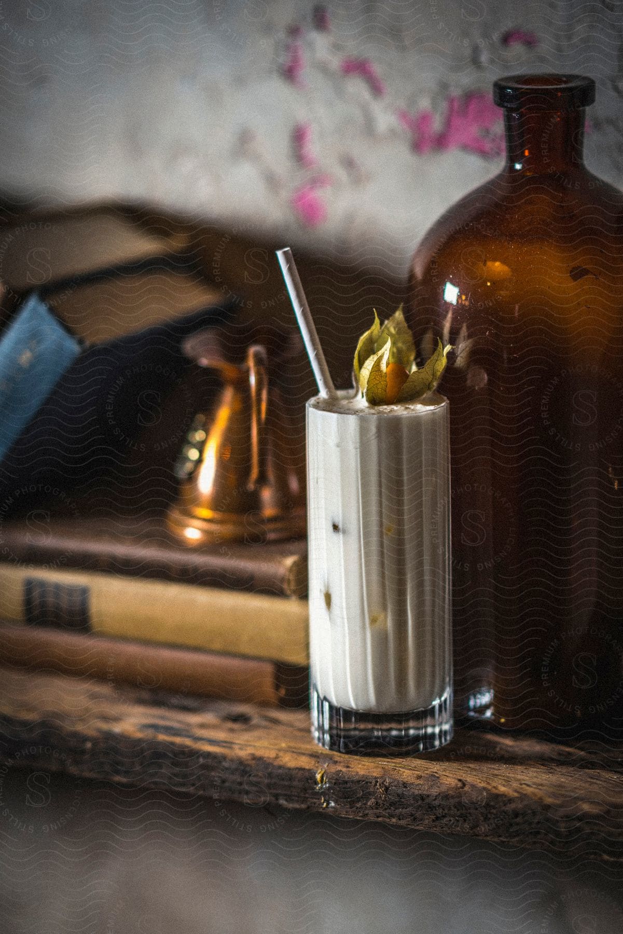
Is the distance from the camera to the copper pitcher at 236,457 smaller than the distance from the camera to the creamy white cocktail at 377,539? (yes/no) Answer: No.
How far is it from the white paper straw at 304,321 over to the glass base at 381,728 (centimetres)? Round it. Answer: About 17 cm.
Distance of the copper pitcher at 236,457 relative to the creamy white cocktail at 377,539 (centimetres)? Round it. Answer: About 14 cm.
I need to know if pixel 490,532 is closer than 100 cm to the camera. (yes/no) Answer: Yes.
